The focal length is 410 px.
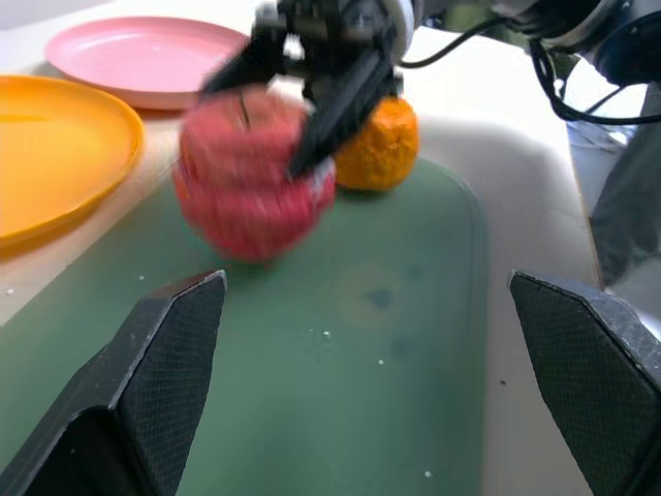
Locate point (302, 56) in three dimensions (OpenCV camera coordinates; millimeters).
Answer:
(-15, -101, 212)

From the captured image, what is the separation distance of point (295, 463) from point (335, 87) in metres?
0.150

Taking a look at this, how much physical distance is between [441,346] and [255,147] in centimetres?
12.4

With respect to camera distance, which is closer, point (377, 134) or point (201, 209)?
point (201, 209)

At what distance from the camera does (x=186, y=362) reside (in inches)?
3.00

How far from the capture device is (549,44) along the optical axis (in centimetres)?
29.0

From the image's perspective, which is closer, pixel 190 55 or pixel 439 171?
pixel 439 171

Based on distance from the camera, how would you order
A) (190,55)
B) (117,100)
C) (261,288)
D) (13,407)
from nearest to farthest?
(13,407) → (261,288) → (117,100) → (190,55)

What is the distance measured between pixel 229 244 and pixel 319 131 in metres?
0.065

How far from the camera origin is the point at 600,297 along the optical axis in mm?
75

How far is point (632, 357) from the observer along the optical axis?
2.44 inches

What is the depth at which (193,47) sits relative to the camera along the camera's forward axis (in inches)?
17.29

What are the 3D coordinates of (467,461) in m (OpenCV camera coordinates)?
(0.052, 0.081, 0.153)

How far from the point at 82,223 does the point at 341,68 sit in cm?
17.2

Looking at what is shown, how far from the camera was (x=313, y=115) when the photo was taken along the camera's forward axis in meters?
0.169

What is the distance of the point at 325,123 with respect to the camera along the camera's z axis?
0.542ft

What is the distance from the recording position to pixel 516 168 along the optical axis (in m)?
0.329

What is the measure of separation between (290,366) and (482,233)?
0.157m

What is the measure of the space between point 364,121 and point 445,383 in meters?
0.122

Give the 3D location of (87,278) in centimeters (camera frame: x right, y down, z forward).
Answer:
(-12.3, 1.5, 20.4)

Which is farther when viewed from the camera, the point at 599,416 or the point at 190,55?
the point at 190,55

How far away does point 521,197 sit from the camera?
11.75 inches

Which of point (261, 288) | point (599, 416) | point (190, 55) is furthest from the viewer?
point (190, 55)
